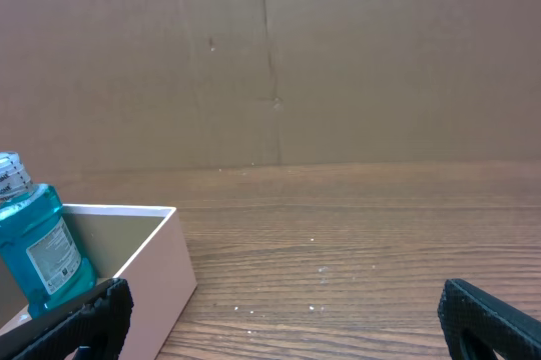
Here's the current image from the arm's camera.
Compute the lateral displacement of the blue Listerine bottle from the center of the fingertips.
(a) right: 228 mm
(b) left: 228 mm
b
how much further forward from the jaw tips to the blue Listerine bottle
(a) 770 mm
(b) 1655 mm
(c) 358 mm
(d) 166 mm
d
